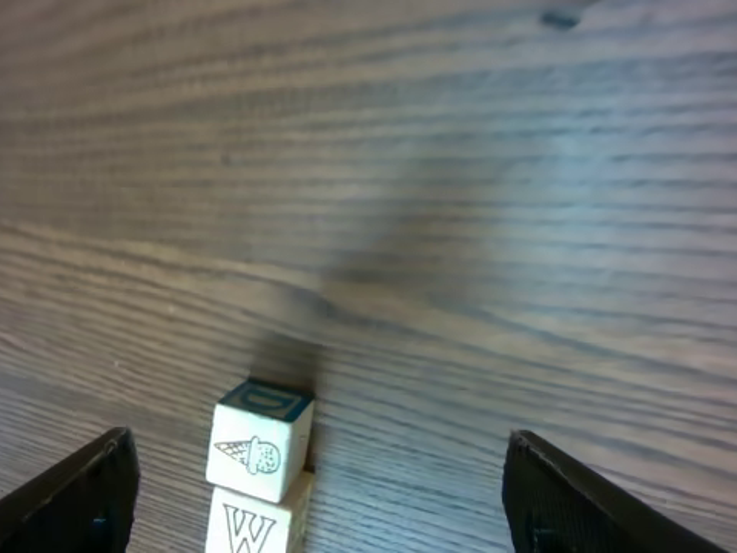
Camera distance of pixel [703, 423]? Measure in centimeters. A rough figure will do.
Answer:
Approximately 18 cm.
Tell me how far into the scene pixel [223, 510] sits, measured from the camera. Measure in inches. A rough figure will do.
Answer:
That's 7 in.
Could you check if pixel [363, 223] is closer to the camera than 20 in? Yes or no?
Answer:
Yes.
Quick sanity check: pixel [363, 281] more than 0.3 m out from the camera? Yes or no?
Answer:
No.
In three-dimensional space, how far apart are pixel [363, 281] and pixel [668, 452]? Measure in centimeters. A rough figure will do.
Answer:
Close to 12 cm.
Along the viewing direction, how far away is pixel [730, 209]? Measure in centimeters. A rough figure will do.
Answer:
Approximately 17 cm.
